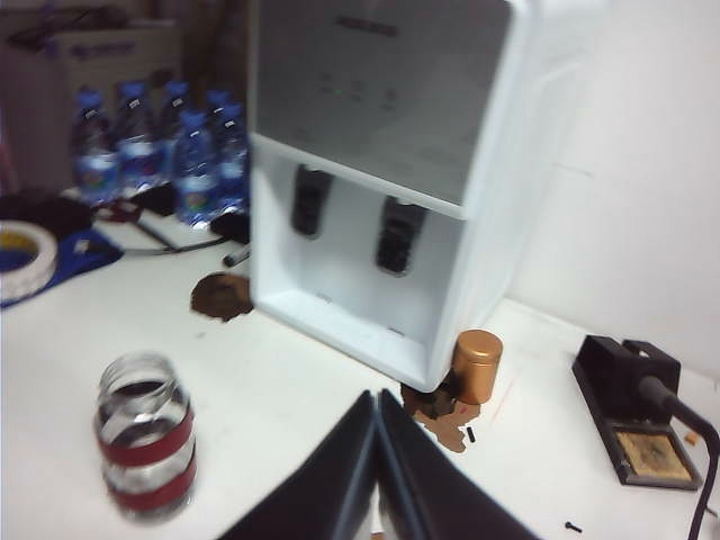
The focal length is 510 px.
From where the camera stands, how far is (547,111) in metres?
0.492

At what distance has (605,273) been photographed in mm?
671

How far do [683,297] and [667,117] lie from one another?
0.731 feet

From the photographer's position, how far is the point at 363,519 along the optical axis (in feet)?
0.224

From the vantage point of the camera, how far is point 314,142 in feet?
1.556

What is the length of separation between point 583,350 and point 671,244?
16.7 cm

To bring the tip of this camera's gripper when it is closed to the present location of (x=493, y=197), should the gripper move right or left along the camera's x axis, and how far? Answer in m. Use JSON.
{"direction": "right", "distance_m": 0.119}

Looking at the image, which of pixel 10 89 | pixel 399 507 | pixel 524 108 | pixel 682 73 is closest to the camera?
pixel 399 507

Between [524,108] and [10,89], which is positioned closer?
[524,108]

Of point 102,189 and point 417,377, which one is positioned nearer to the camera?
point 417,377

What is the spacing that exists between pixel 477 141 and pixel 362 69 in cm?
11.3

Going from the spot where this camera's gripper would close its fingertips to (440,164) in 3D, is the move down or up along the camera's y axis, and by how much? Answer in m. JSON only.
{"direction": "up", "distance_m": 0.122}

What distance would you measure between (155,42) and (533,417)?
2087 millimetres

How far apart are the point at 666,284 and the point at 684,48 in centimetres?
27.3

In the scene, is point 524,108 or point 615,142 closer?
point 524,108

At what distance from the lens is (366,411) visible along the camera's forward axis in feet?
0.300

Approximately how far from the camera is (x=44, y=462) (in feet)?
1.441

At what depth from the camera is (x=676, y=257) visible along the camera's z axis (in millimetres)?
620

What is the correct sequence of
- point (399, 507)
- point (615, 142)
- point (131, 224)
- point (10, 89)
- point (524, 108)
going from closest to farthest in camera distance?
point (399, 507) < point (524, 108) < point (615, 142) < point (131, 224) < point (10, 89)

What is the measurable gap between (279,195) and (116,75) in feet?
5.595

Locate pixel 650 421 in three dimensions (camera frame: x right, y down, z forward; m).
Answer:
(0.304, 0.163, 0.550)

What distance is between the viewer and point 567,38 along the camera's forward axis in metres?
0.443

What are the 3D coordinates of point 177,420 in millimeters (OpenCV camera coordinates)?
(-135, 108, 367)

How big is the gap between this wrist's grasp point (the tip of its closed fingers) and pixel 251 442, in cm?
41.6

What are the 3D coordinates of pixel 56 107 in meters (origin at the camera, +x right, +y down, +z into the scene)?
(-1.080, -0.563, 1.793)

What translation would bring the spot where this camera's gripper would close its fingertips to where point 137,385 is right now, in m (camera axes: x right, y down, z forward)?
(-0.154, 0.046, 0.270)

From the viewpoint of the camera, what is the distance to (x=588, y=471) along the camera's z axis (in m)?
0.502
